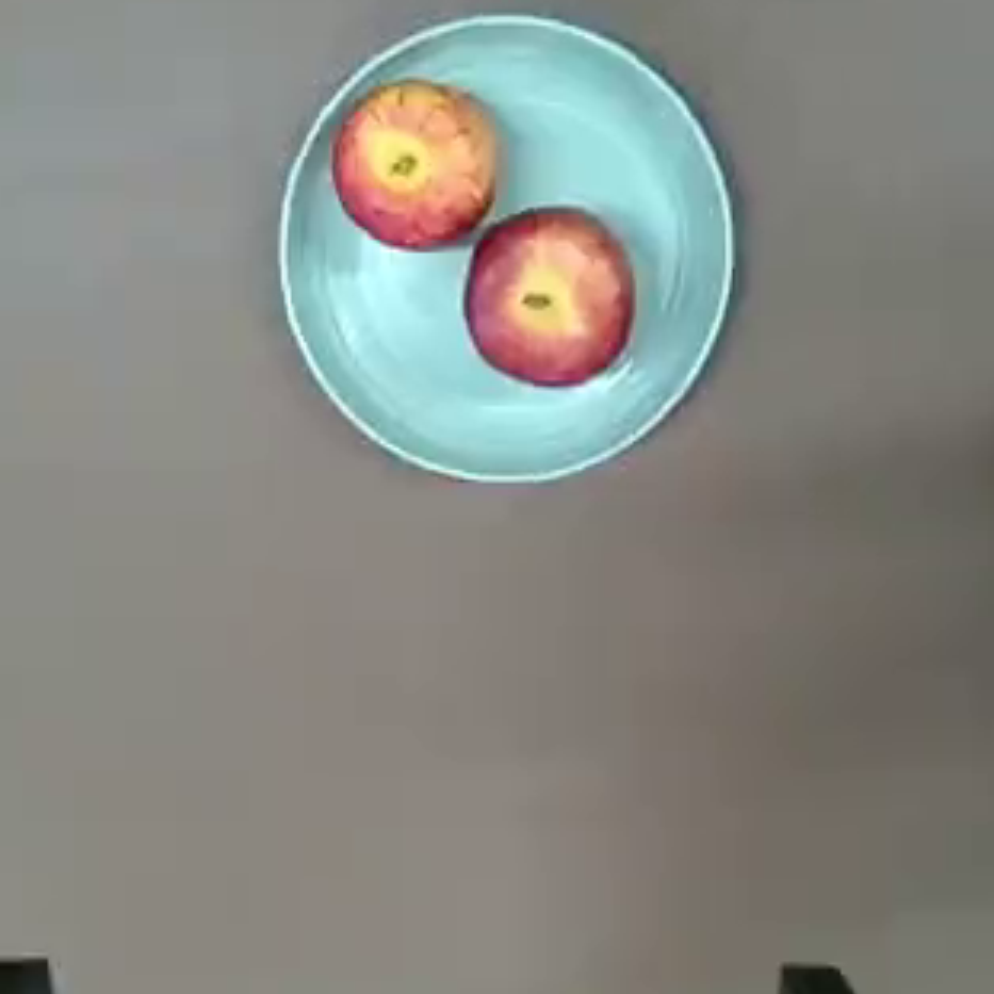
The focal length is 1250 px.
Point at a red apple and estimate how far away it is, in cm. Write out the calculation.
Location: (551, 276)
Edges: (549, 209), (549, 385)
Span in pixels = 385 - 209 = 176 px
Actual span ≈ 7.1 cm
Distance = focal length · actual span / span in pixels = 1250 · 7.1 / 176 = 50.4 cm
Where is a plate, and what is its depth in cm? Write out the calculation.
Location: (599, 135)
Edges: (506, 17), (506, 481)
Span in pixels = 481 - 17 = 464 px
Actual span ≈ 19.9 cm
Distance = focal length · actual span / span in pixels = 1250 · 19.9 / 464 = 53.6 cm
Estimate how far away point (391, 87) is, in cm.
49.2
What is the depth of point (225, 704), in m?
0.644
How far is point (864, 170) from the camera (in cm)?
54.7
